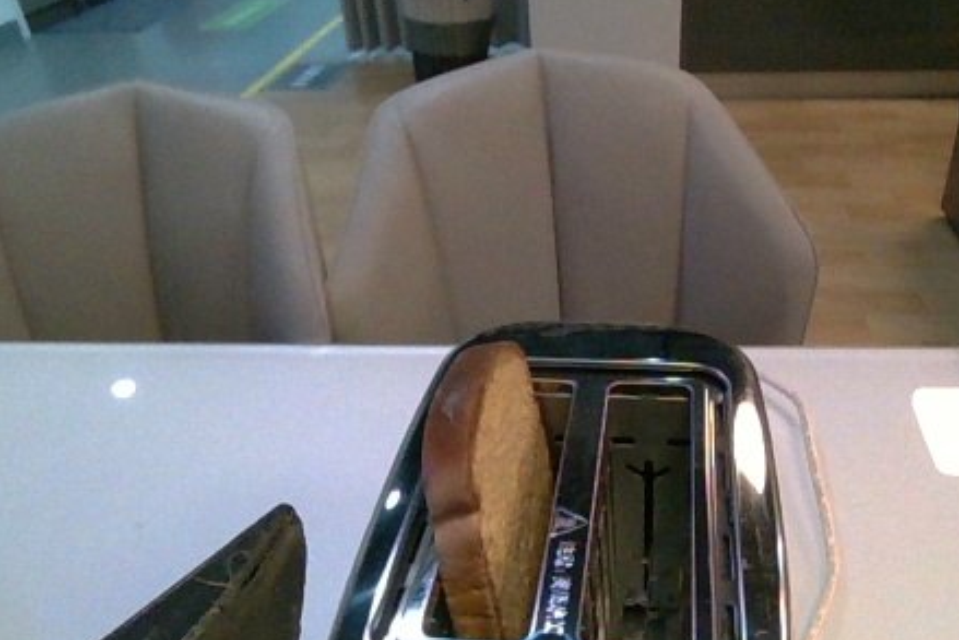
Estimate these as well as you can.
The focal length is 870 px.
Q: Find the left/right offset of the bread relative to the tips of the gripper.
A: left by 44 millimetres
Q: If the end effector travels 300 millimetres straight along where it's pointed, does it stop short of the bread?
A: no
